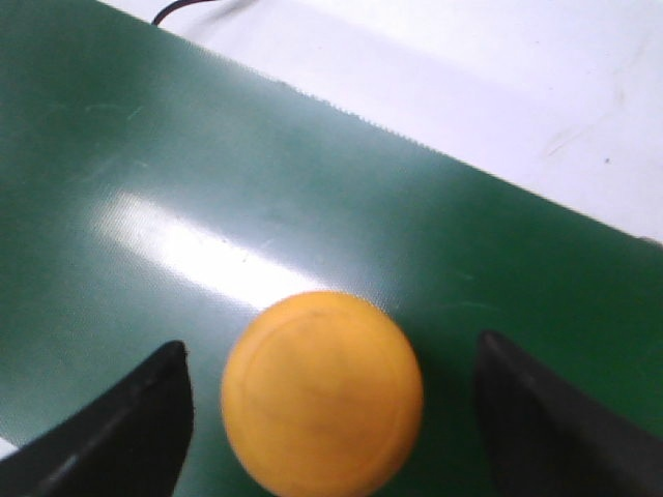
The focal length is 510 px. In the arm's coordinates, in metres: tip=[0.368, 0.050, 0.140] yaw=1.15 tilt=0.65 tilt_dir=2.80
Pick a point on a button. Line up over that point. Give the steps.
Button: pixel (322, 390)
Spot straight below the gripper: (338, 375)
Gap right in the image ≈ -0.003 m
Gap up in the image ≈ -0.003 m
Image right, in the arm's axes = (cos(yaw), sin(yaw)) = (cos(1.15), sin(1.15)) = (0.408, 0.913)
Image up, in the arm's axes = (-sin(yaw), cos(yaw)) = (-0.913, 0.408)
Move = gap right × image right + gap up × image up = -0.003 × (0.408, 0.913) + (-0.003) × (-0.913, 0.408) = (0.002, -0.004) m
New position = tip + move = (0.368, 0.050) + (0.002, -0.004) = (0.370, 0.046) m
Distance to move = √(0.002² + (-0.004)²) = 0.004 m
Lined up before moving (within 0.02 m)? 0.004 < 0.02, so yes
